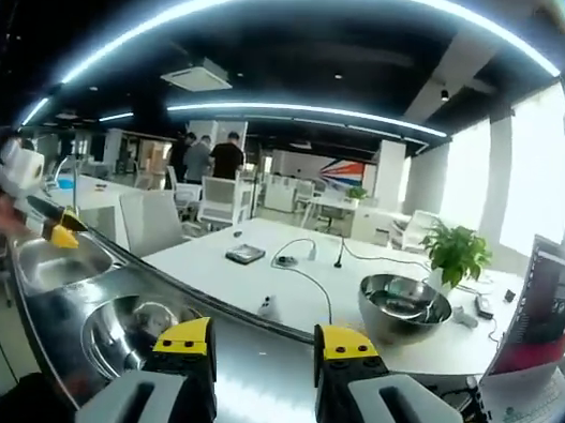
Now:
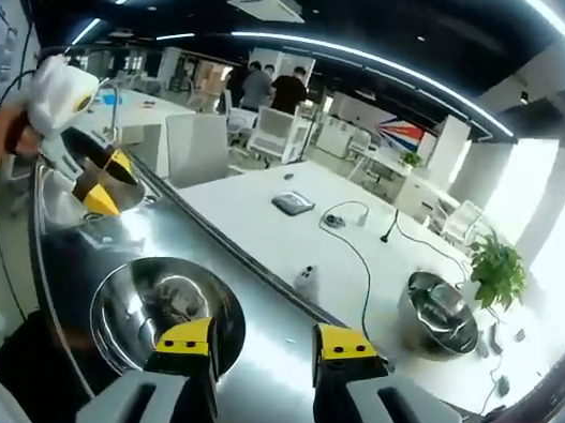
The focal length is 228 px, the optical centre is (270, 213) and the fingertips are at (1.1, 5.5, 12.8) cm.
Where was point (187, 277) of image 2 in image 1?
[159, 304]
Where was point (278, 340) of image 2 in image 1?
[250, 354]
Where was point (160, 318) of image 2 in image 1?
[142, 348]
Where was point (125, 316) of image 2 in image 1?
[110, 340]
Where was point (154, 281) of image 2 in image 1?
[132, 309]
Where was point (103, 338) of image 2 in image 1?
[94, 353]
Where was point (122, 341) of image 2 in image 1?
[112, 361]
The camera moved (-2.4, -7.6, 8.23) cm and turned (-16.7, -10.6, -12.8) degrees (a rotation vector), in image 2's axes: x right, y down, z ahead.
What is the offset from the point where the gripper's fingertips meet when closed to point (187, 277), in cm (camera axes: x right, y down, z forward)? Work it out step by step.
Same point in image 1: (159, 304)
Lens distortion: too large to triangulate
Estimated depth ≈ 29.0 cm
Right of the camera ≈ -11.6 cm
Down from the camera ≈ 9.0 cm
Offset = (right, down, depth) − fingertips = (-11.6, 9.0, 29.0) − (1.1, 5.5, 12.8) = (-12.7, 3.5, 16.2) cm
Between the fingers? no
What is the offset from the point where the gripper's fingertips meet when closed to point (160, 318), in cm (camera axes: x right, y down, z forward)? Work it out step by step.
Same point in image 1: (142, 348)
Lens distortion: too large to triangulate
Estimated depth ≈ 27.1 cm
Right of the camera ≈ -15.8 cm
Down from the camera ≈ 15.1 cm
Offset = (right, down, depth) − fingertips = (-15.8, 15.1, 27.1) − (1.1, 5.5, 12.8) = (-16.9, 9.6, 14.3) cm
Between the fingers? no
